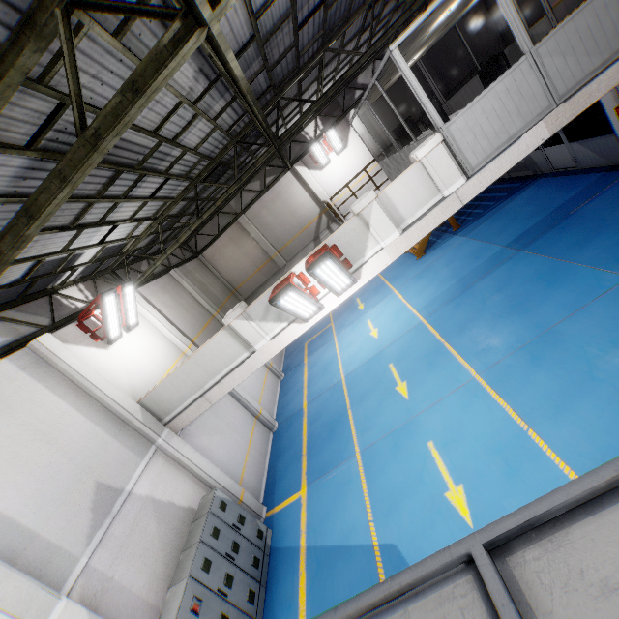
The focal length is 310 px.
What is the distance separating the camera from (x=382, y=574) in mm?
5996

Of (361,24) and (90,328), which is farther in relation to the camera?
(361,24)

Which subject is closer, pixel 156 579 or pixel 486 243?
pixel 156 579

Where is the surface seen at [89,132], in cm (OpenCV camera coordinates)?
(-236, -190, 332)

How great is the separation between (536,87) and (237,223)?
15086mm

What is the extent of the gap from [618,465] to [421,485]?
21.6 ft

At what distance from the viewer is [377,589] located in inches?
59.6

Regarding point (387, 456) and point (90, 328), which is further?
point (90, 328)

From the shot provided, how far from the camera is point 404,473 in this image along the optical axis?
24.1 feet

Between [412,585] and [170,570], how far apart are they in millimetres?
7730

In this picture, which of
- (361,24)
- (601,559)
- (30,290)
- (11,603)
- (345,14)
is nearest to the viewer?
(601,559)

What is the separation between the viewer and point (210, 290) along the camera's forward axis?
56.7ft

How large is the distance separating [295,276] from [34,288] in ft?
23.1

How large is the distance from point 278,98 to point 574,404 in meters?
11.1

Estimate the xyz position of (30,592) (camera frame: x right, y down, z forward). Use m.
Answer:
(-4.33, 4.39, 4.80)

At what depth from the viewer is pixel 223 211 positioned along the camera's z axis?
59.5ft

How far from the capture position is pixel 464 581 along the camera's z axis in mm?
1354

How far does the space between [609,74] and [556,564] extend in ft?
29.1

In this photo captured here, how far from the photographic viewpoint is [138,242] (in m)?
11.2

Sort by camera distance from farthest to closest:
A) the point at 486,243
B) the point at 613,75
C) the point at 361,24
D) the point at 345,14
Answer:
1. the point at 486,243
2. the point at 361,24
3. the point at 345,14
4. the point at 613,75

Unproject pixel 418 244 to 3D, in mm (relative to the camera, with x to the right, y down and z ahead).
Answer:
(6026, -3616, 17141)

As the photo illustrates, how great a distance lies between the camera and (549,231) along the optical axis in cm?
1054

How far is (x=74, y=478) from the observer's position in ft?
21.1
